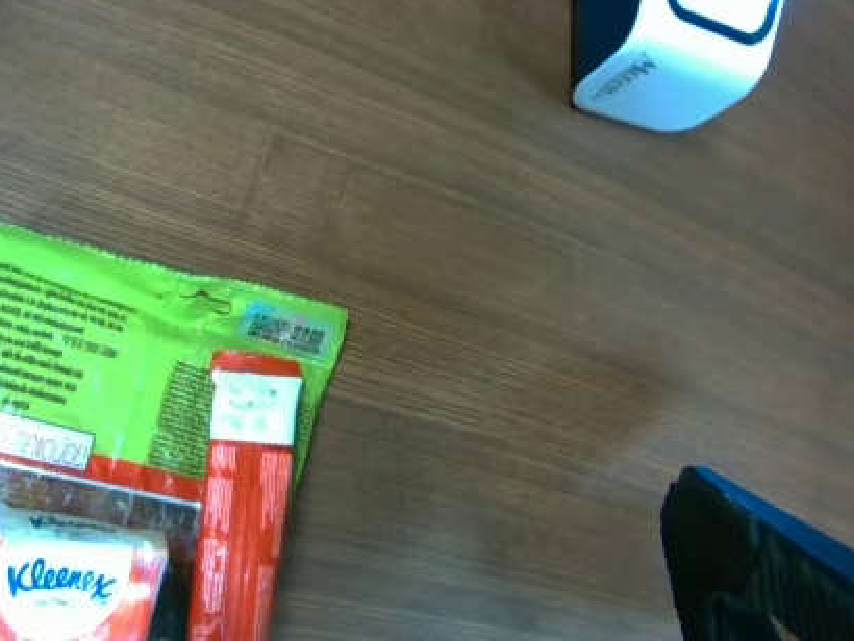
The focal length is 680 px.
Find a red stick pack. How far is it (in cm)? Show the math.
Location: (257, 381)
Edge pixels: (205, 495), (286, 502)
Apparent size = sqrt((286 - 205)^2 + (502 - 495)^2) = 81 px
Physical size: about 2.8 cm
Distance from the camera = focal length * physical size / apparent size = 680 * 2.8 / 81 = 23.5 cm
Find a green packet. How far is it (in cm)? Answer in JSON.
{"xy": [76, 392], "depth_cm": 22.8}
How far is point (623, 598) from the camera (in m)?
0.325
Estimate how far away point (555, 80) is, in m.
0.368
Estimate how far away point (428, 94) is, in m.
0.334
